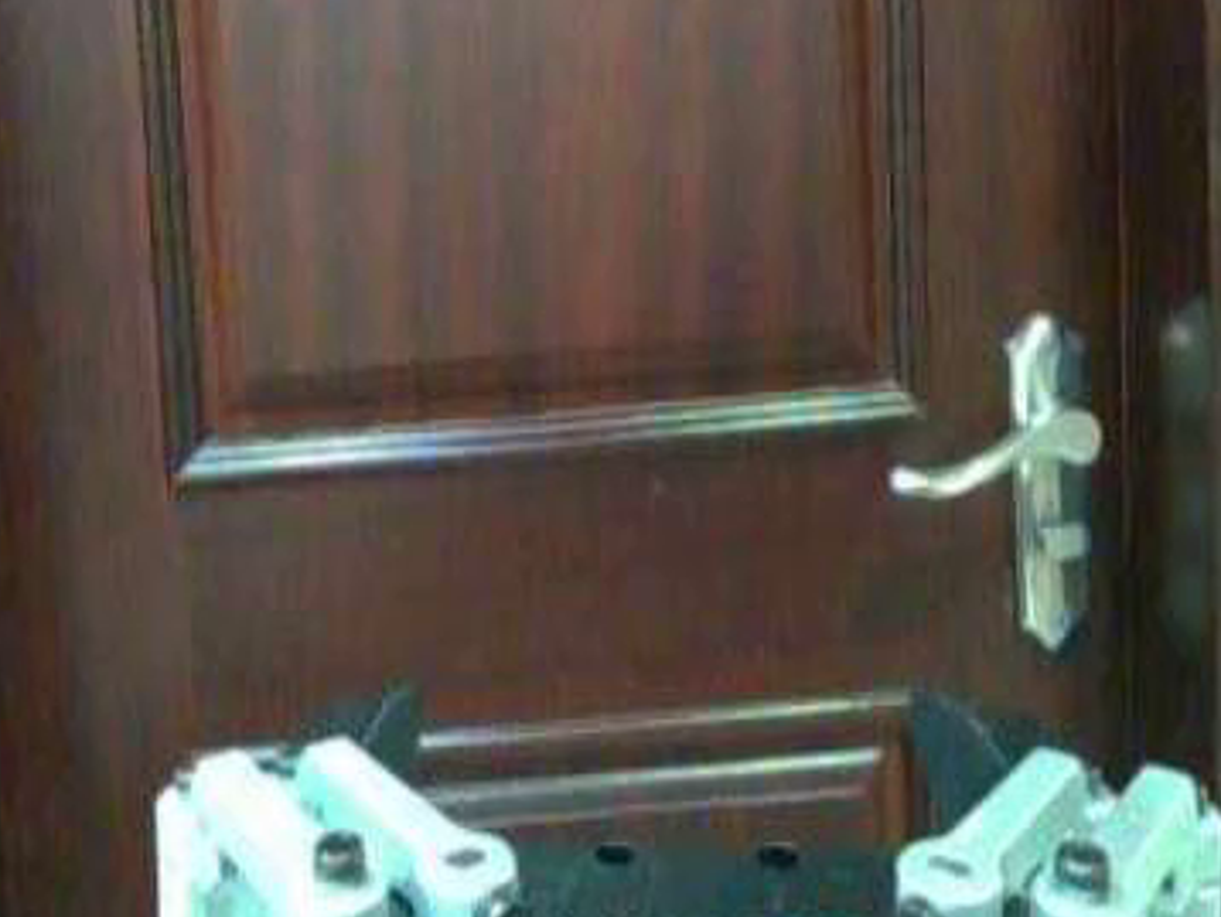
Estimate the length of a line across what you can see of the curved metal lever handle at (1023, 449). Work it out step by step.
True size ≈ 11.5 cm
Edge pixels: (890, 483), (1098, 431)
Size in pixels = √((1098 − 890)² + (483 − 431)²) = 214 px
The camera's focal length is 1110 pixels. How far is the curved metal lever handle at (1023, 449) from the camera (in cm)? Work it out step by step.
Depth = focal length × true size / size in pixels = 1110 × 11.5 / 214 = 59.6 cm
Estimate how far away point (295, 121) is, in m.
0.635
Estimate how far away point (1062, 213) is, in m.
0.638
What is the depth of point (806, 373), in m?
0.643
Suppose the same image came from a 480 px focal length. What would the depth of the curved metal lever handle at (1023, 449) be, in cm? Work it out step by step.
Depth = focal length × true size / size in pixels = 480 × 11.5 / 214 = 25.8 cm
